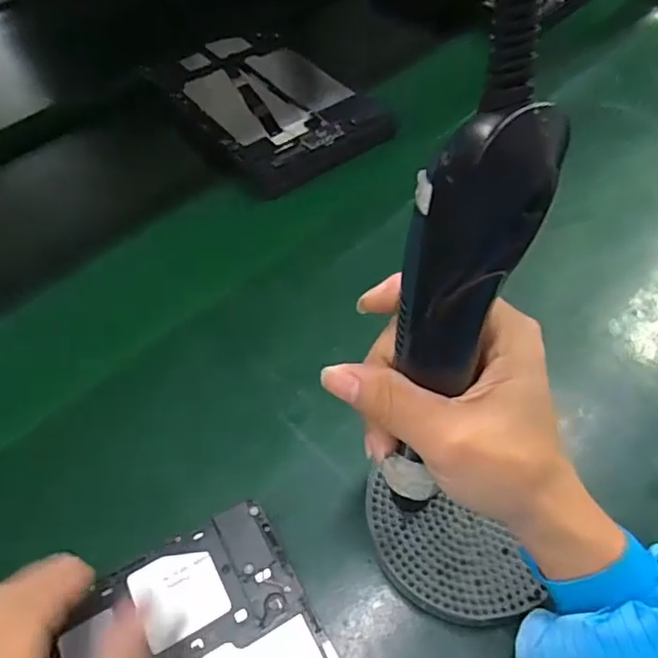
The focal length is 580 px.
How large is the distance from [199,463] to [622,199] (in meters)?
0.396

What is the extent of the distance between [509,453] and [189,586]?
17.7 centimetres

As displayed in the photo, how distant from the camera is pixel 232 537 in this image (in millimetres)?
306

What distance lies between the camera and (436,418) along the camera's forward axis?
0.222 m

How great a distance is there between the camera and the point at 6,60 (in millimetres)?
1054

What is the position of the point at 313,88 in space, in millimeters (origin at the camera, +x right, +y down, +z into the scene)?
(-15, -232, 555)

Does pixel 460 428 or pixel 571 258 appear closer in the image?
pixel 460 428

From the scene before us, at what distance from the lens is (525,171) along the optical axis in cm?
15.9

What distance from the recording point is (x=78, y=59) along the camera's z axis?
97.7 cm

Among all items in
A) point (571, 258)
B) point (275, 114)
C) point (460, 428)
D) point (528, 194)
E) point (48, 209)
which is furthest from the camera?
point (48, 209)

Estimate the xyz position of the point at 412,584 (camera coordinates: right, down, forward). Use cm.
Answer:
(4.4, 13.6, 30.7)

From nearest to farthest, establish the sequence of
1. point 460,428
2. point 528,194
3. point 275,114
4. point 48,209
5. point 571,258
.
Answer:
point 528,194 < point 460,428 < point 571,258 < point 275,114 < point 48,209

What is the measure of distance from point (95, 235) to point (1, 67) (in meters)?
0.599

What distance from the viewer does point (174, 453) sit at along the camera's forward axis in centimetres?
36.1

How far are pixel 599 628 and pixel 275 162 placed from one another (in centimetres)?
41.0

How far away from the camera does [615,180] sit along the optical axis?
0.504 metres

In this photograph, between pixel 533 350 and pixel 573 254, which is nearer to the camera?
pixel 533 350

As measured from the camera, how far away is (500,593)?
303 millimetres

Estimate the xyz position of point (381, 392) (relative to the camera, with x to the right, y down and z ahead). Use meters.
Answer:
(0.021, 0.025, 0.227)

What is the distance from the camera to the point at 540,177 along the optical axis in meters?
0.162

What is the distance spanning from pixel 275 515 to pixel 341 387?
140 millimetres

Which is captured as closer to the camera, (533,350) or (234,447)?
(533,350)

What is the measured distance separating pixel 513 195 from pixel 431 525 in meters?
0.220
